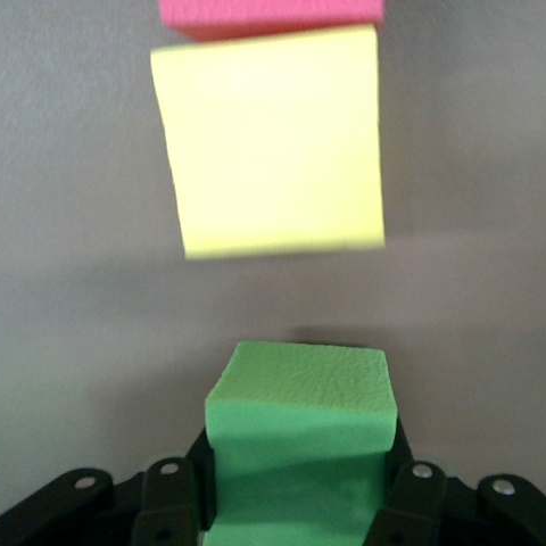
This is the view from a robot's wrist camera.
Is the yellow block at (271, 140) more than 10cm in width?
No

What is the depth value of the green block at (298, 438) in cm? Round it.
Around 12cm.

Need depth of the yellow block at (271, 140) from the camera. (in cm) Round it.
14cm or so.

